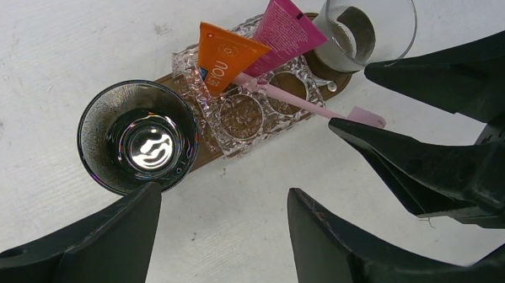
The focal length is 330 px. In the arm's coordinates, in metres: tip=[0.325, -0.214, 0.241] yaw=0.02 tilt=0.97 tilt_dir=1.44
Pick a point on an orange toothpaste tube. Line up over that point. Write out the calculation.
Orange toothpaste tube: pixel (227, 54)
Going straight down, the gripper lands at: (189, 183)
Error right in the picture ≈ 0.014 m
Error up in the picture ≈ 0.092 m
Picture right, in the arm's axes = (cos(yaw), sin(yaw)) = (cos(0.02), sin(0.02)) = (1.000, 0.020)
Picture up, in the arm's axes = (-sin(yaw), cos(yaw)) = (-0.020, 1.000)
Move = error right × picture right + error up × picture up = 0.014 × (1.000, 0.020) + 0.092 × (-0.020, 1.000) = (0.012, 0.092) m
Target = tip + move = (0.325, -0.214) + (0.012, 0.092) = (0.337, -0.122) m
Length of the move = √(0.012² + 0.092²) = 0.093 m
Already lined up (within 0.02 m)? 0.093 ≥ 0.02, so no
